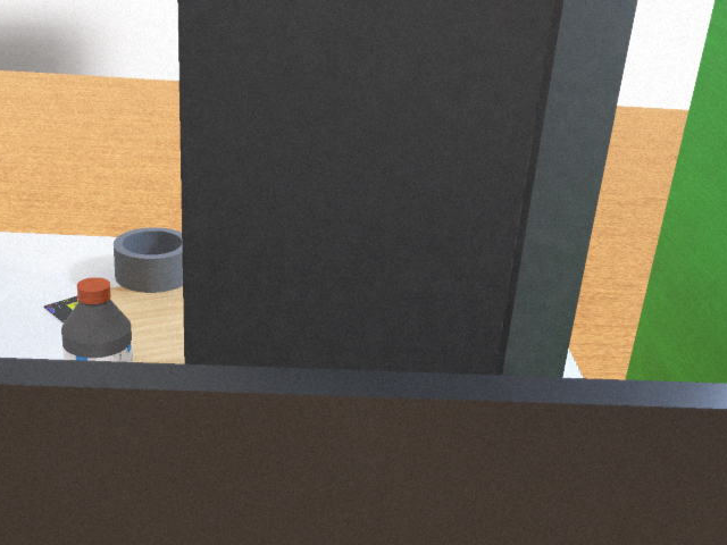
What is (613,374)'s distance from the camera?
265.7 centimetres

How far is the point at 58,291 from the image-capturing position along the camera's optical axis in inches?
44.19

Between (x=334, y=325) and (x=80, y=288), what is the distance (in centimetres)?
25.4

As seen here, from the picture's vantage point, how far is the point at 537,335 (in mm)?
708

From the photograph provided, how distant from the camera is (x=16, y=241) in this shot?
1244 millimetres

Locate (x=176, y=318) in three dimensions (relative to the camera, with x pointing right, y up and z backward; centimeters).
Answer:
(-22.6, -5.6, -108.0)

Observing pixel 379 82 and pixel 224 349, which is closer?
pixel 379 82

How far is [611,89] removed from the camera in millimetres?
681

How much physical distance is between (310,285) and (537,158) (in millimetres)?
228

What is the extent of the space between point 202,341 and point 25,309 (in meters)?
0.361

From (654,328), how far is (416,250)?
0.788 metres

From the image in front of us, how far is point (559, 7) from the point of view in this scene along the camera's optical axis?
1.789 ft

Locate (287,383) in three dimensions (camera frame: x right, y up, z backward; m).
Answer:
(-0.031, -0.046, -0.370)

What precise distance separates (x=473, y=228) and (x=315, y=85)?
0.520 feet

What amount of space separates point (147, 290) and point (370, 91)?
1.937 ft

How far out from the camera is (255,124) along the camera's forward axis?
70.3cm

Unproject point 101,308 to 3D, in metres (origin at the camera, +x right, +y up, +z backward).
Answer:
(-0.242, -0.033, -0.825)

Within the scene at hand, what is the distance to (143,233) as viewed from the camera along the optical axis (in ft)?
3.895

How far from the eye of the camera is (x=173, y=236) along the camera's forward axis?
118.8 centimetres
